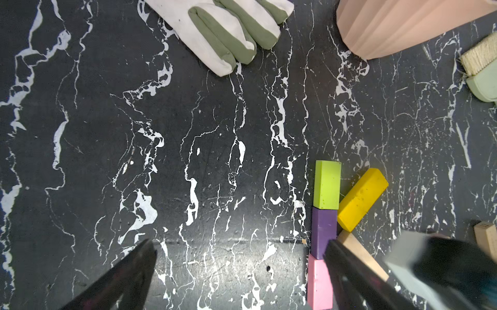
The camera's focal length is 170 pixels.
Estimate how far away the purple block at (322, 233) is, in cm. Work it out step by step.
True span ≈ 3.3 cm
Opposite edges: (311, 233), (336, 234)
Span in the image = √((336 − 311)² + (234 − 233)²) = 25 px
Depth = focal length × true span / span in the image = 170 × 3.3 / 25 = 22.4 cm
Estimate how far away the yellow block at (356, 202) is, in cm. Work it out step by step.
True span ≈ 9.4 cm
Opposite edges: (339, 224), (381, 172)
Span in the image = √((381 − 339)² + (224 − 172)²) = 67 px
Depth = focal length × true span / span in the image = 170 × 9.4 / 67 = 23.9 cm
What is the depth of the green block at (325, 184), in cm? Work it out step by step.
True span ≈ 3.4 cm
Opposite edges: (314, 184), (339, 185)
Span in the image = √((339 − 314)² + (185 − 184)²) = 25 px
Depth = focal length × true span / span in the image = 170 × 3.4 / 25 = 23.1 cm
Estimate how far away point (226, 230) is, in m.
0.22
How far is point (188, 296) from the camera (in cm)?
20.6
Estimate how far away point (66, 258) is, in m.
0.18
